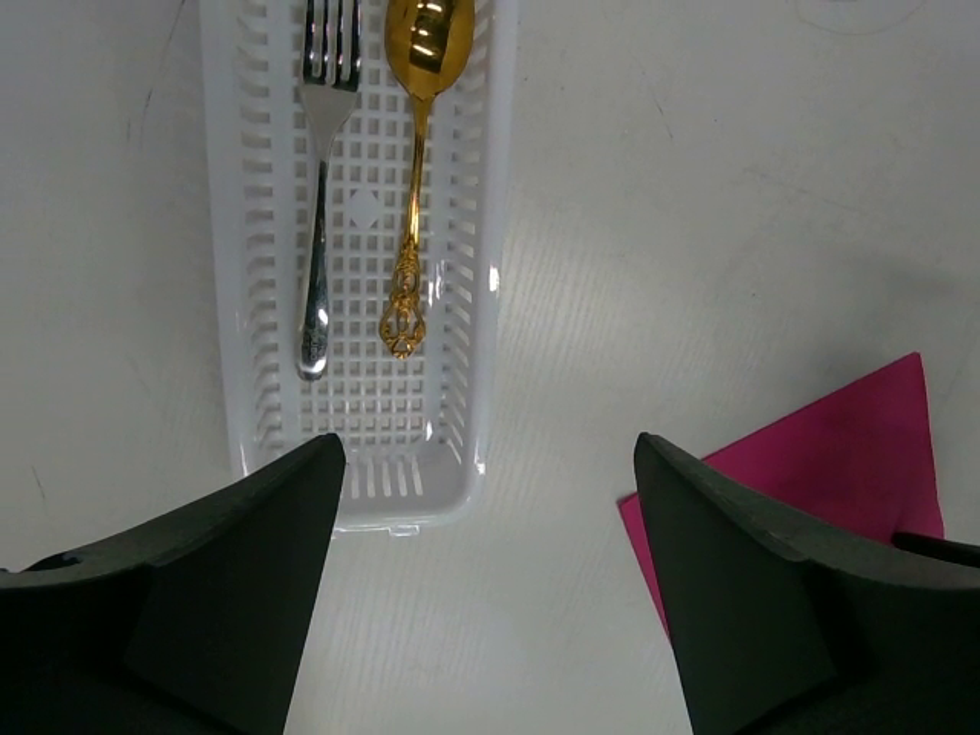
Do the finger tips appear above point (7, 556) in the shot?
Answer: Yes.
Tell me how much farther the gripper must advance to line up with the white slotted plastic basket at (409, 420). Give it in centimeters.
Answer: About 8.8 cm, forward only.
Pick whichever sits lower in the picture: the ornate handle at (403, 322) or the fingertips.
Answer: The fingertips are lower in the picture.
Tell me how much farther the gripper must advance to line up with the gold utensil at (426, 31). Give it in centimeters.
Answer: About 16.3 cm, forward only.
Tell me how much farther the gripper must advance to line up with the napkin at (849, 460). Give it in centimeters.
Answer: About 11.1 cm, forward only.
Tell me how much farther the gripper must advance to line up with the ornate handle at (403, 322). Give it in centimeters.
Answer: About 11.2 cm, forward only.
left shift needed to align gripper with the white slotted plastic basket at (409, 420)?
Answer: Yes
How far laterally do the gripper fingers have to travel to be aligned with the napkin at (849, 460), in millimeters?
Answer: Probably 220 mm to the right.
